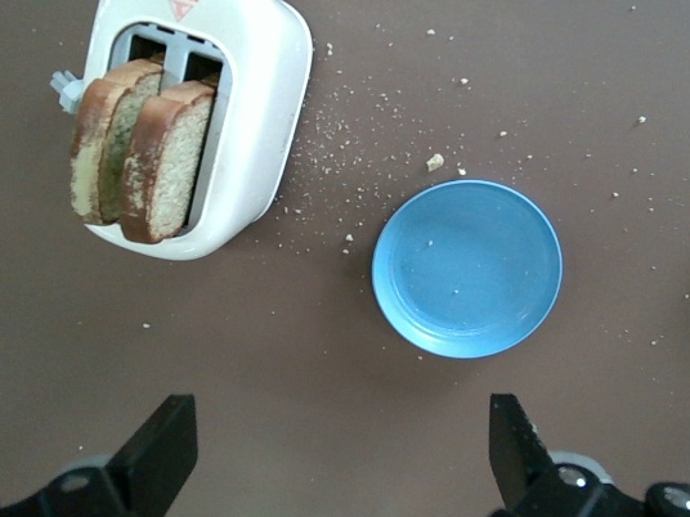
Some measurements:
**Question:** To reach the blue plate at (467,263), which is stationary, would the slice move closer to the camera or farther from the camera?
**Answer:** Farther.

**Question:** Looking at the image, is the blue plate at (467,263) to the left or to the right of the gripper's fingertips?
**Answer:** Right.

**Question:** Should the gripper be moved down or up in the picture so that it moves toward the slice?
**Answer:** Up.

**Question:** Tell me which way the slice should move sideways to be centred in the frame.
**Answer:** Right.

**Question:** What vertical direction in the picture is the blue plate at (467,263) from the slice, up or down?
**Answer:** Down.

